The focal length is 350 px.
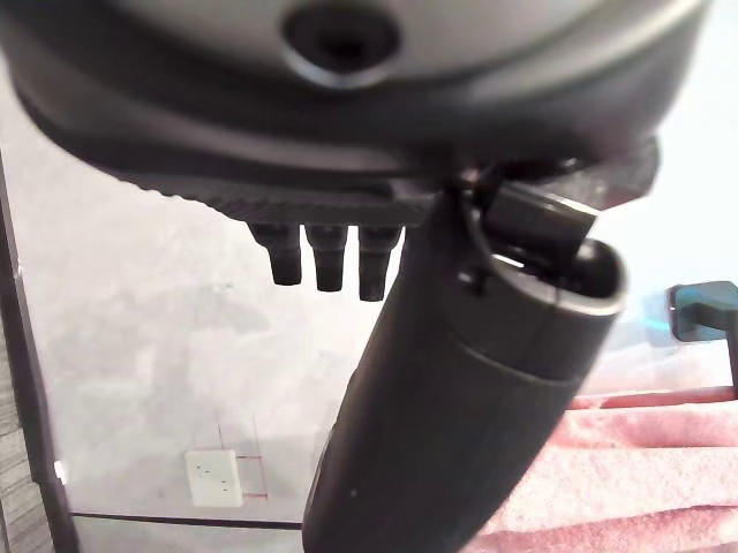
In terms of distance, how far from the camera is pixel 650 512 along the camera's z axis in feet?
1.027

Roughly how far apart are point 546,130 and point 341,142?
0.028m

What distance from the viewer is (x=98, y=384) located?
63.6cm

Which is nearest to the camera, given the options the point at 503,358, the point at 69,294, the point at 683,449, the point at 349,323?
the point at 503,358

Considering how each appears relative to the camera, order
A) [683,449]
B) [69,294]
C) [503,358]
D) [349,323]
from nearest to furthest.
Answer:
[503,358]
[683,449]
[349,323]
[69,294]

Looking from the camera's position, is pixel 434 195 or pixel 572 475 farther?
pixel 572 475

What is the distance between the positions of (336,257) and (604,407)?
332 mm

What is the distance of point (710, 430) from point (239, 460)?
59.5cm

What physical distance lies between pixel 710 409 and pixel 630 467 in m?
0.090

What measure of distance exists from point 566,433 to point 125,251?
26.06 inches

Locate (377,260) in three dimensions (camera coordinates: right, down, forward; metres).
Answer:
(0.003, -0.012, 0.145)

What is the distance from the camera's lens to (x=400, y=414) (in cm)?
6.6

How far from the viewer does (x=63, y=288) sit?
0.628m

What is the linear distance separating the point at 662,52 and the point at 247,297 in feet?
1.729

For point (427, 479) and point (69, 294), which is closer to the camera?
point (427, 479)

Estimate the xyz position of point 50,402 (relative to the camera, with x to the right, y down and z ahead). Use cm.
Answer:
(-62.7, 22.3, 68.5)

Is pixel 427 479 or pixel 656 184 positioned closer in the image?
pixel 427 479

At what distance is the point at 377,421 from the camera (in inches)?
2.74

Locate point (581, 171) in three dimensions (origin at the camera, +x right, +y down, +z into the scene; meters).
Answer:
(0.032, -0.018, 0.053)

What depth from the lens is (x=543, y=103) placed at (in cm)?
4.6

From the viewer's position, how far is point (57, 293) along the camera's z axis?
0.635 meters

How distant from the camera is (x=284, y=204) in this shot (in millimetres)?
70

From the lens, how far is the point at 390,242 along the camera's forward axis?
0.440 feet
